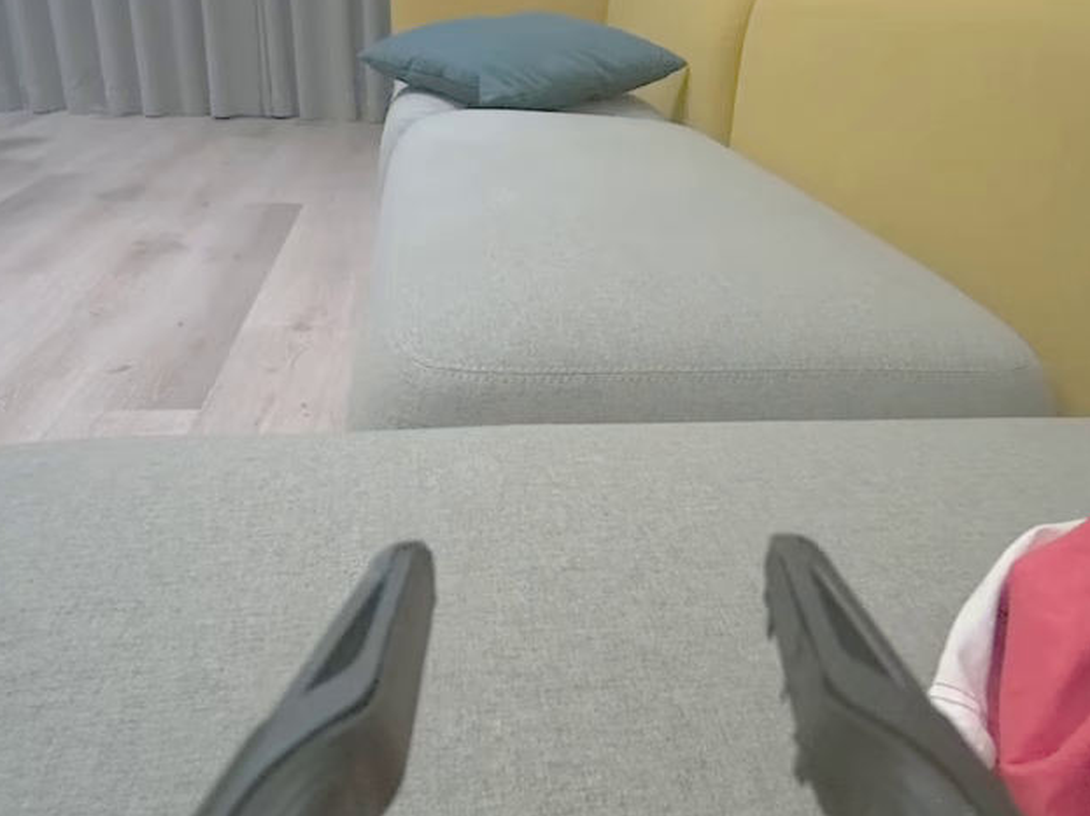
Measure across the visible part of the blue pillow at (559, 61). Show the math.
Physical size ≈ 64.9 cm
Edge pixels: (363, 61), (684, 61)
Size in pixels = 684 - 363 = 321 px
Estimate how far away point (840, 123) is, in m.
1.146
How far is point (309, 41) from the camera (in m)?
3.264
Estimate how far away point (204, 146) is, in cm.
280.9
